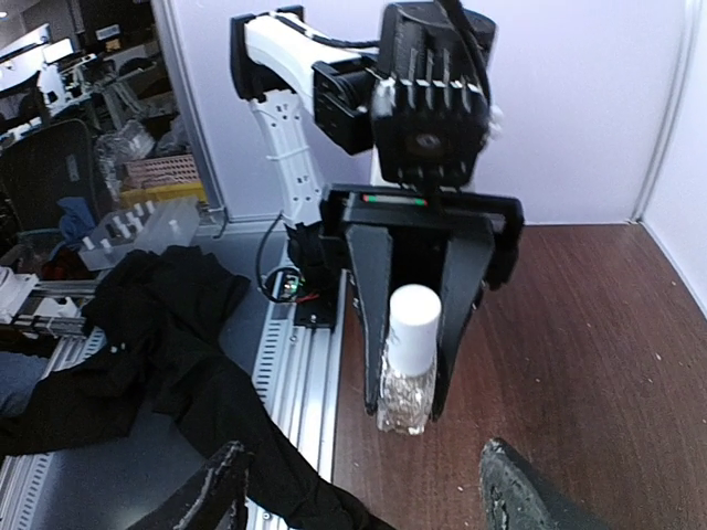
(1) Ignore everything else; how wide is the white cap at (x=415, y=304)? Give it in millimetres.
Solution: Best guess: 15 millimetres.
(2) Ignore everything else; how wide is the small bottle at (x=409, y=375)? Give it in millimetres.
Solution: Best guess: 19 millimetres.
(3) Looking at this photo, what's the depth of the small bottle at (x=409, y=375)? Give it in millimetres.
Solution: It's about 129 millimetres away.
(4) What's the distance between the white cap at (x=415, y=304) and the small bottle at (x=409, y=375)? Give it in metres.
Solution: It's about 0.031 metres.
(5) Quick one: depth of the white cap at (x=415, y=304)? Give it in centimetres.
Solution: 11.5 centimetres, roughly.
